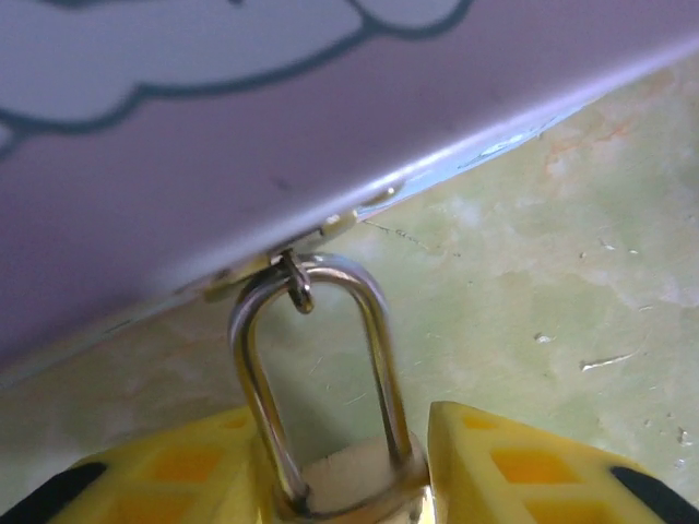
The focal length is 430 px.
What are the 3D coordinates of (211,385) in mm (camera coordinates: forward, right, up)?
(95, -31, -27)

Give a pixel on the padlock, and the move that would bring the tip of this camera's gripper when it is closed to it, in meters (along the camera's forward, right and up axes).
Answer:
[356, 486], offset (-0.016, 0.000, -0.012)

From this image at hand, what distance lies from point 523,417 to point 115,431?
9.7 centimetres

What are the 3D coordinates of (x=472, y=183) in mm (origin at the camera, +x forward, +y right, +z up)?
(113, 32, 21)

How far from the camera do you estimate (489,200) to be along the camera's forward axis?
11.4 cm

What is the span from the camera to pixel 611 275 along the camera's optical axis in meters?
0.12

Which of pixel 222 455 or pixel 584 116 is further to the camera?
pixel 584 116

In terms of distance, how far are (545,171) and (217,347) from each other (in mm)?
98

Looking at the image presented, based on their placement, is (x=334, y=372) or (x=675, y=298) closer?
(x=334, y=372)

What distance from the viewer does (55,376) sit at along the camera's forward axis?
8.8cm

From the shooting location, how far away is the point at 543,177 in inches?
4.67

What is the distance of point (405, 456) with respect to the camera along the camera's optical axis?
84mm

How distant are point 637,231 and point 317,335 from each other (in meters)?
0.10

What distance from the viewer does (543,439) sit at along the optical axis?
0.07 m

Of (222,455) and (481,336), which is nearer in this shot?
(222,455)

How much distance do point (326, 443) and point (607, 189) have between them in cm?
10.5

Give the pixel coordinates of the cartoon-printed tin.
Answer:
(217, 143)

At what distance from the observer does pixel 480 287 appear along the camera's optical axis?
111 millimetres

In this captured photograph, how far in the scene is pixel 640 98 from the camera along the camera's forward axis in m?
0.13
